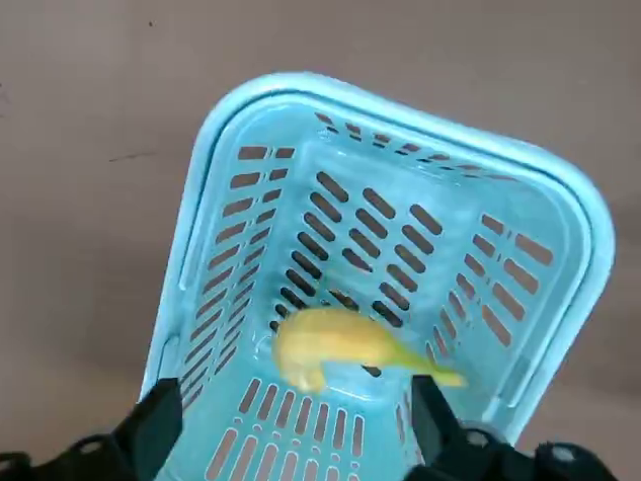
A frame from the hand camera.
the blue basket @ (249,108) z distance from camera: 18.2cm
direct distance point (492,448)–point (102,460): 9.2cm
lens-to-point (298,306) distance: 36.0cm
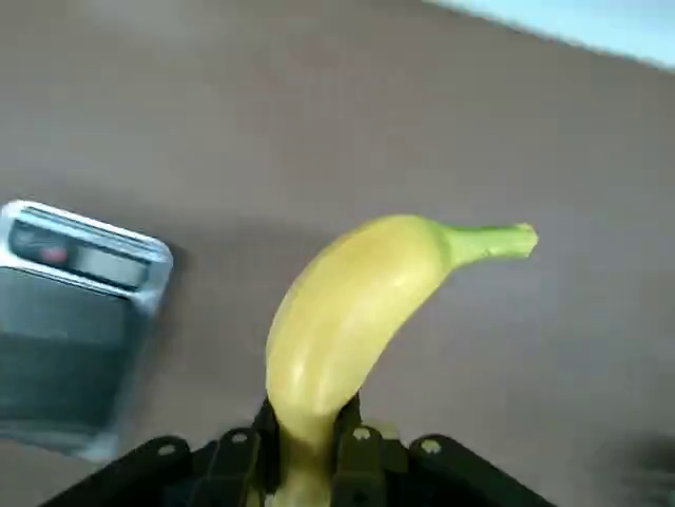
point (519,175) z distance from camera: 39.7cm
direct distance point (136,222)–the small curved yellow banana @ (353,311): 33.7cm
lens-to-small curved yellow banana @ (353,311) distance: 11.8cm
